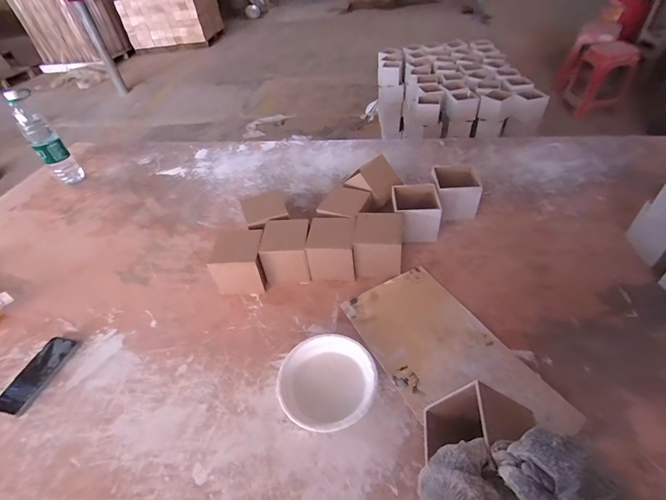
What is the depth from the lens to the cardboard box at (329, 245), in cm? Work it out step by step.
Edges: (329, 217), (329, 280)
True size parallel to the image plane ≈ 15.4 cm
Size in pixels = 280 - 217 = 63 px
Focal length ≈ 330 px
Distance from the camera = focal length * true size / size in pixels = 330 * 15.4 / 63 = 80.7 cm
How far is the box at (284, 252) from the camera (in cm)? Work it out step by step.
Edges: (284, 219), (284, 283)
True size parallel to the image plane ≈ 15.8 cm
Size in pixels = 283 - 219 = 64 px
Distance from the camera = focal length * true size / size in pixels = 330 * 15.8 / 64 = 81.5 cm
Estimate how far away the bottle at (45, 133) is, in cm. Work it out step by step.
Edges: (9, 89), (73, 183)
True size parallel to the image plane ≈ 40.3 cm
Size in pixels = sqrt((73 - 9)^2 + (183 - 89)^2) = 114 px
Distance from the camera = focal length * true size / size in pixels = 330 * 40.3 / 114 = 116.7 cm
